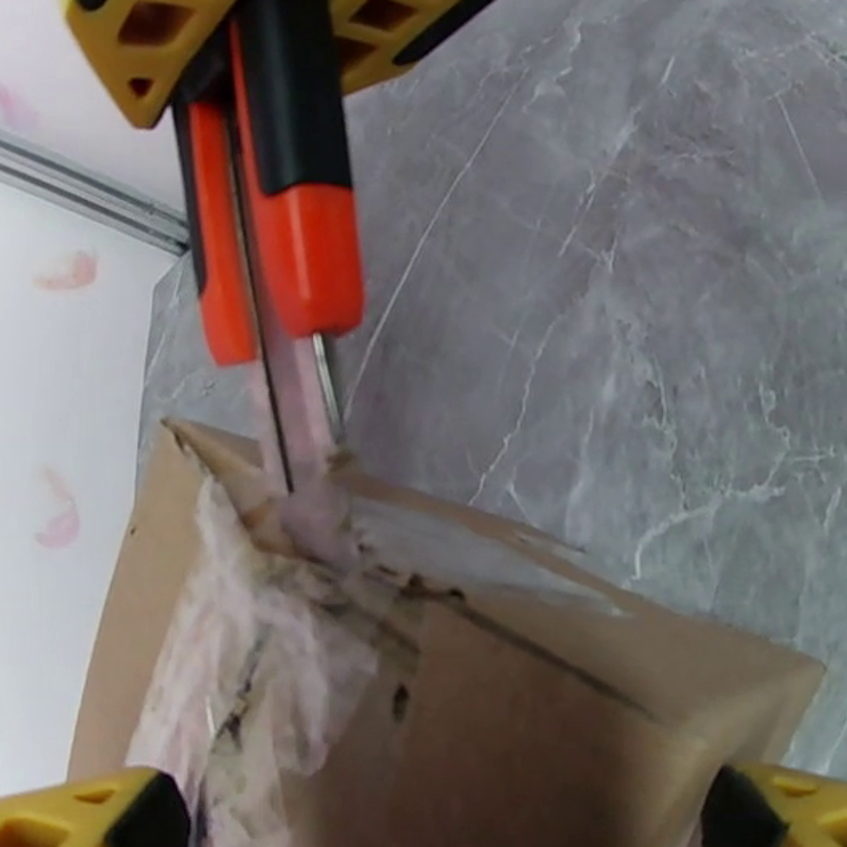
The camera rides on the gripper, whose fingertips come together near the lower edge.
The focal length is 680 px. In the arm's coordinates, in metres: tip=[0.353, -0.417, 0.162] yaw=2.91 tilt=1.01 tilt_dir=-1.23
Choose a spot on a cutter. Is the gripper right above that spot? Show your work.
Cutter: at (290, 218)
Going straight down, the gripper lands at: (746, 723)
Gap right in the picture ≈ 0.004 m
Gap up in the picture ≈ 0.075 m
Picture right, in the arm's axes = (cos(yaw), sin(yaw)) = (cos(2.91), sin(2.91)) = (-0.973, 0.230)
Picture up, in the arm's axes = (-sin(yaw), cos(yaw)) = (-0.230, -0.973)
Move = gap right * picture right + gap up * picture up = 0.004 * (-0.973, 0.230) + 0.075 * (-0.230, -0.973) = (-0.021, -0.072) m
New position = tip + move = (0.353, -0.417) + (-0.021, -0.072) = (0.332, -0.489) m
Length of the move = sqrt((-0.021)^2 + (-0.072)^2) = 0.075 m
Lined up (within 0.02 m)? 0.075 >= 0.02, so no
